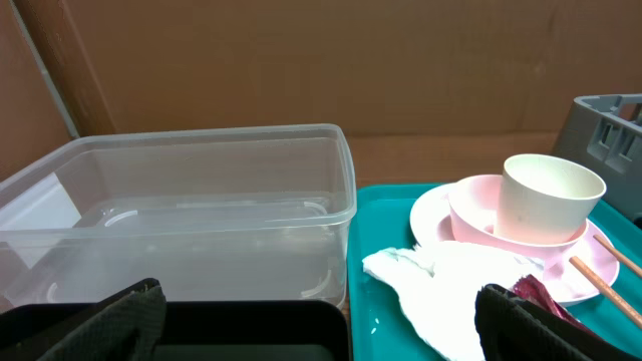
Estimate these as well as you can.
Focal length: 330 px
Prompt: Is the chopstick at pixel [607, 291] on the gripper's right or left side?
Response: Right

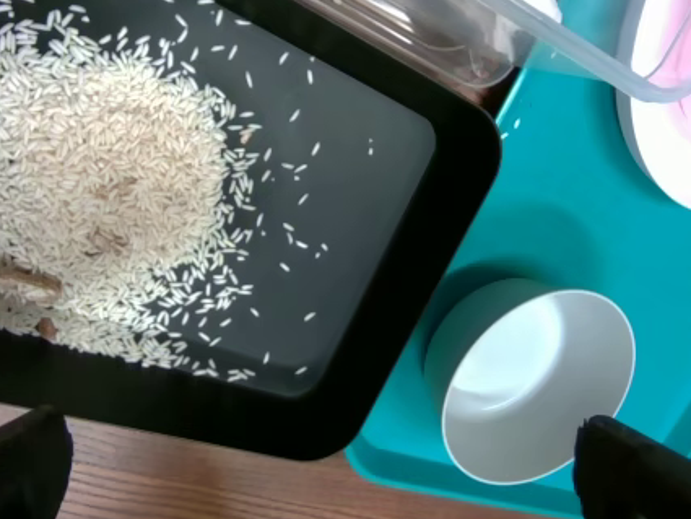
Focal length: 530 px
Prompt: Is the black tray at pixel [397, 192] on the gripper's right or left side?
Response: Right

